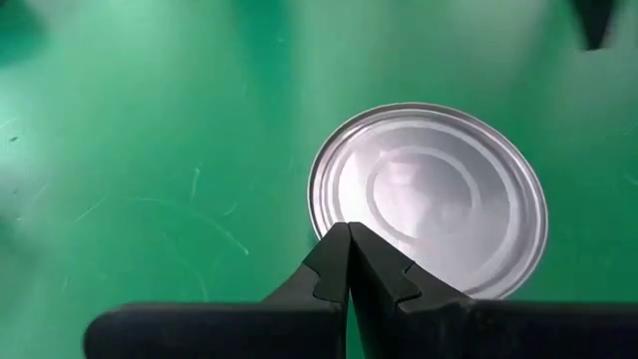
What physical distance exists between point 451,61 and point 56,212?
0.738ft

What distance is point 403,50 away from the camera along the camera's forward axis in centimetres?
20.1

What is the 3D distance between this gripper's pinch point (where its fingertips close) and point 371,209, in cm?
2.3

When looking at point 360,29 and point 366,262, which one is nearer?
point 366,262

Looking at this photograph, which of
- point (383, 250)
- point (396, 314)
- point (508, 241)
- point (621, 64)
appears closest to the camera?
point (396, 314)

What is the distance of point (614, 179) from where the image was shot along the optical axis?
0.491ft

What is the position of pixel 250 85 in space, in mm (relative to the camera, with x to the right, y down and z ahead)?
(-41, -57, 189)

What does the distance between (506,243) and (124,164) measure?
177 millimetres

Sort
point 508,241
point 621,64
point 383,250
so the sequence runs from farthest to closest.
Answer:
point 621,64, point 508,241, point 383,250

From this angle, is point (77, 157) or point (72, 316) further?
point (77, 157)

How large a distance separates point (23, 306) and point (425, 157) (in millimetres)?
173

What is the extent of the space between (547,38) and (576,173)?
0.103 m

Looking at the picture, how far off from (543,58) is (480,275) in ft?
0.511

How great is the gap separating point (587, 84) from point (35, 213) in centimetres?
29.5

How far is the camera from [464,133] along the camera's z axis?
137mm

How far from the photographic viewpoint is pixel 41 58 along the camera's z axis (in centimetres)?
20.6

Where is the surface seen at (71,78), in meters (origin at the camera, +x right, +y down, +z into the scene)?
(-0.154, -0.064, 0.196)

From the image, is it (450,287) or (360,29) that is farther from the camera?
(360,29)

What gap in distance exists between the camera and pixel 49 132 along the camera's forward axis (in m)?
0.174

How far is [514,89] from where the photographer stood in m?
0.181

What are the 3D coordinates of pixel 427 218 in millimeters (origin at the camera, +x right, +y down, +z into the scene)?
(41, 14, 125)

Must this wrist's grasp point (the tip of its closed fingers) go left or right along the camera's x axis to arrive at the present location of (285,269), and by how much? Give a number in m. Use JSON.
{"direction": "left", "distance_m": 0.025}

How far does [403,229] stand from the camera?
0.407 feet

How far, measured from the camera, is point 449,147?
0.136 meters

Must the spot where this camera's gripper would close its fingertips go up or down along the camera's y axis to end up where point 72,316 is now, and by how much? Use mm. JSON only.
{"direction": "down", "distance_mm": 33}

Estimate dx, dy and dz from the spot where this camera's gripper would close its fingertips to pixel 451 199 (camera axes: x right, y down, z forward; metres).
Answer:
(0.041, -0.012, 0.018)

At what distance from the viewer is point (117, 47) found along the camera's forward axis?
21.0 cm
